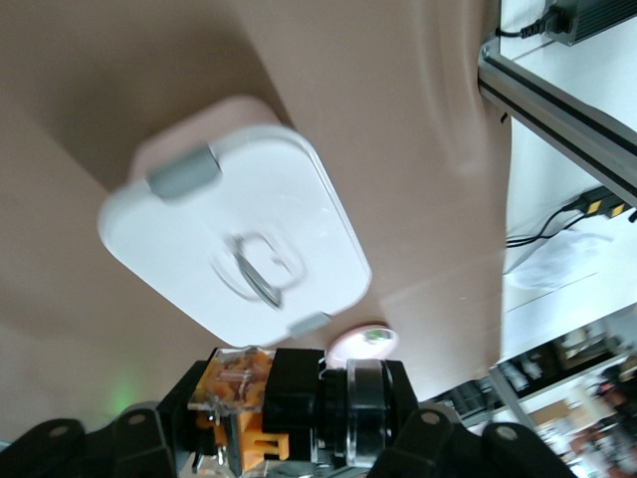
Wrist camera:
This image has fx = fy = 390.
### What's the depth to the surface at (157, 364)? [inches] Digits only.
31.5

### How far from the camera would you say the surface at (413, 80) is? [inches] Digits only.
20.8

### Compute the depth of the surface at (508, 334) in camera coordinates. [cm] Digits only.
124.6

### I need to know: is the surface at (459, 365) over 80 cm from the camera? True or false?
true

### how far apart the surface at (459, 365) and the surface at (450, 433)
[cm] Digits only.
132.1

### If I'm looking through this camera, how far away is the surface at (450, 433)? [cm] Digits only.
10.6

